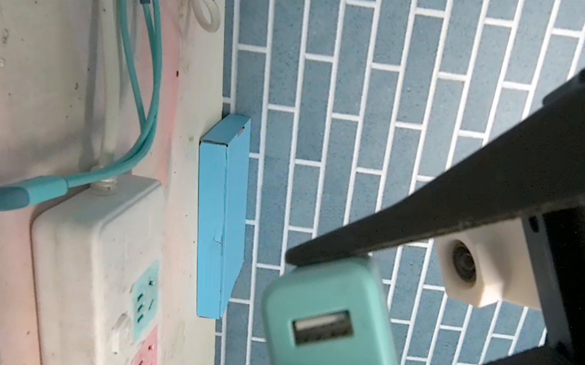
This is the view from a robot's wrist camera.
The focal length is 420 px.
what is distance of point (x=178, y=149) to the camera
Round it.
Point (x=178, y=149) lies at roughly 38 cm from the camera.

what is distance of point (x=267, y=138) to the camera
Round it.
Point (x=267, y=138) lies at roughly 55 cm from the camera.

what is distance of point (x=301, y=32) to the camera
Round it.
Point (x=301, y=32) lies at roughly 51 cm from the camera.

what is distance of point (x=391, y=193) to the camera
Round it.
Point (x=391, y=193) lies at roughly 56 cm from the camera.

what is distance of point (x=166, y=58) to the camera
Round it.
Point (x=166, y=58) lies at roughly 32 cm from the camera.

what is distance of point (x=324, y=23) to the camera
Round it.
Point (x=324, y=23) lies at roughly 50 cm from the camera.

